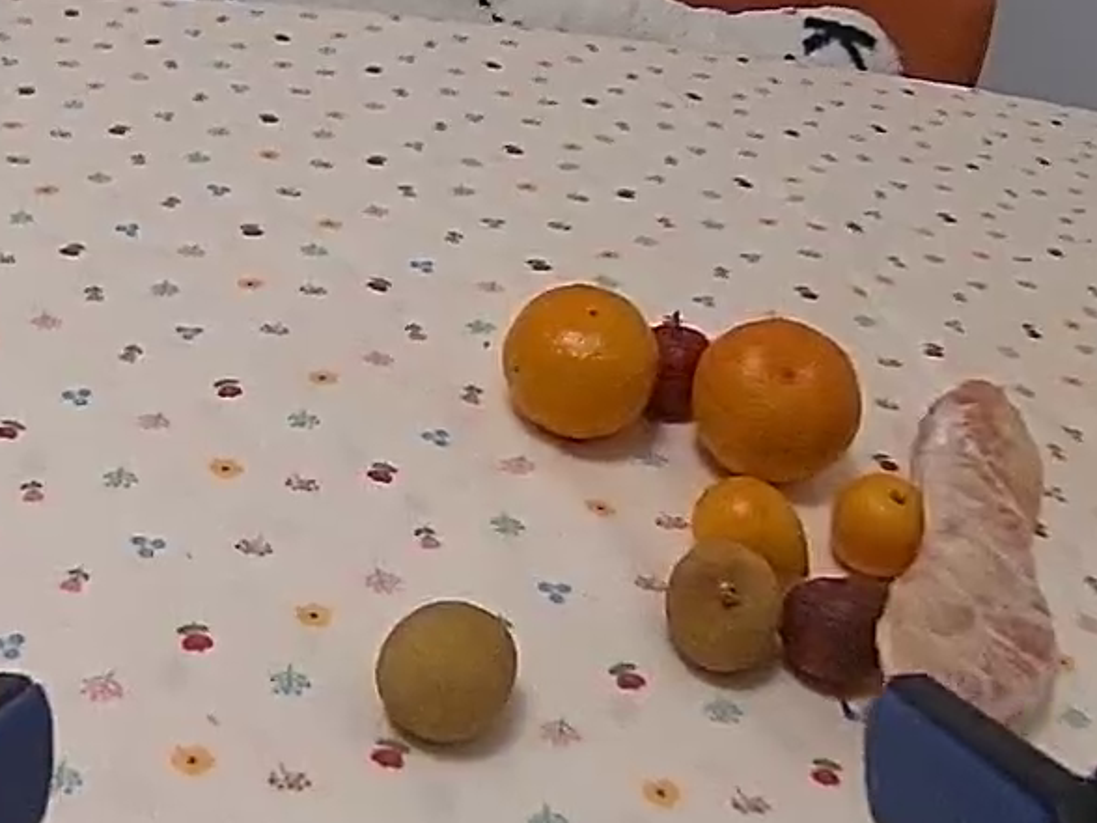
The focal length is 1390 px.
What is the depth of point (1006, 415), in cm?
37.0
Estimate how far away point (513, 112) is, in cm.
53.4
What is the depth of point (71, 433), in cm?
31.8
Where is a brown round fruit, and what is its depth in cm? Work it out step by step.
Pixel: (722, 594)
Endpoints: (722, 540), (722, 674)
Apparent span = 674 − 540 = 134 px
Physical span ≈ 2.8 cm
Distance from the camera = focal length × physical span / apparent span = 1390 × 2.8 / 134 = 29.0 cm
